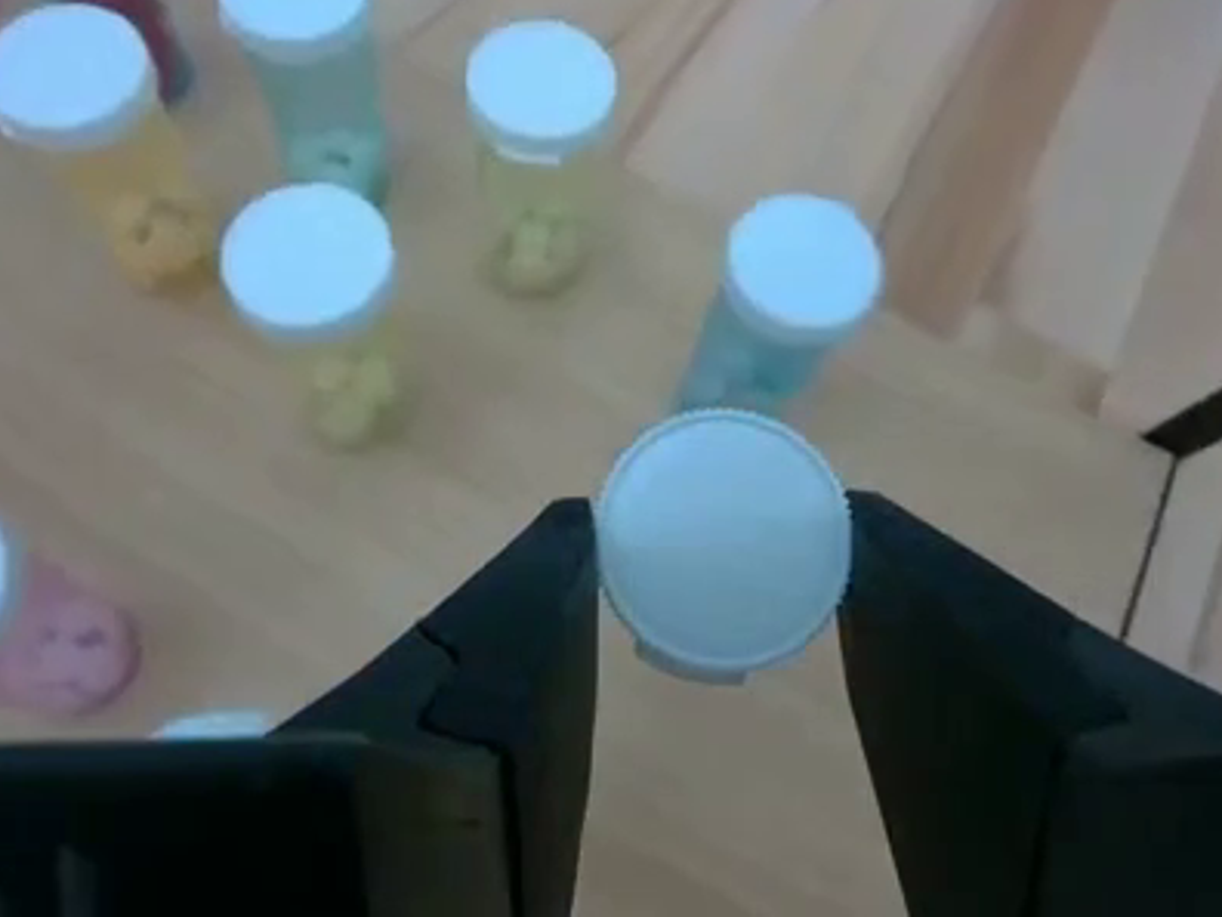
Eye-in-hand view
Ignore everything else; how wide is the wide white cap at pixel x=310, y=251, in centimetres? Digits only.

2.7

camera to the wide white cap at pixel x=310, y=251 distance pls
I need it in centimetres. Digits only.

15.8

